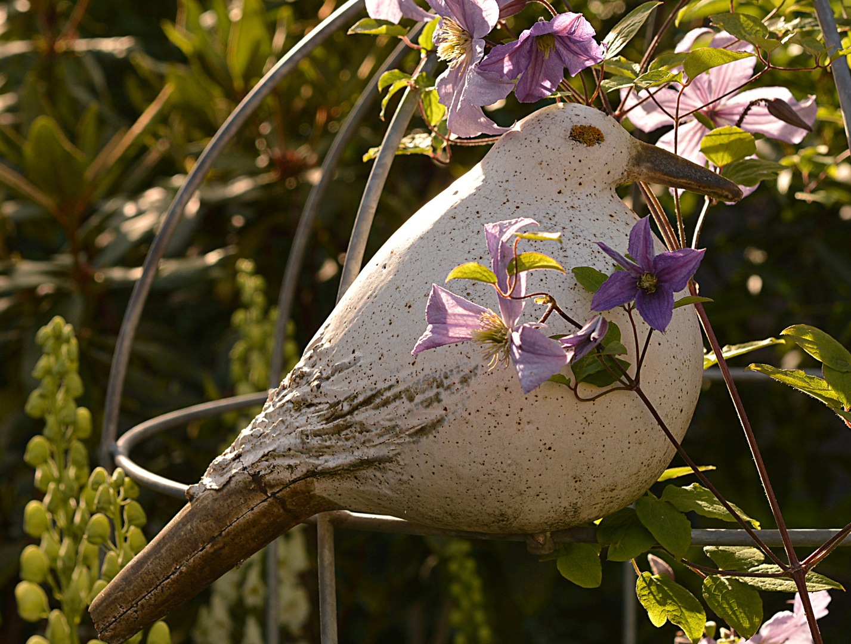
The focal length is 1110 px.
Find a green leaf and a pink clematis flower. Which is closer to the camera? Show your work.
Green leaf: pixel (788, 582), depth ≈ 46.1 cm
Pink clematis flower: pixel (718, 103), depth ≈ 53.5 cm
Compare the depths: 46.1 < 53.5
Closer to the camera: green leaf
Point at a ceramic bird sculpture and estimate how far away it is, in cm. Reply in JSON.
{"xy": [448, 390], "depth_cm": 42.6}
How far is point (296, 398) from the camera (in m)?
0.465
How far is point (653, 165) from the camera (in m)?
0.478
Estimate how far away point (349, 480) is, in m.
0.456
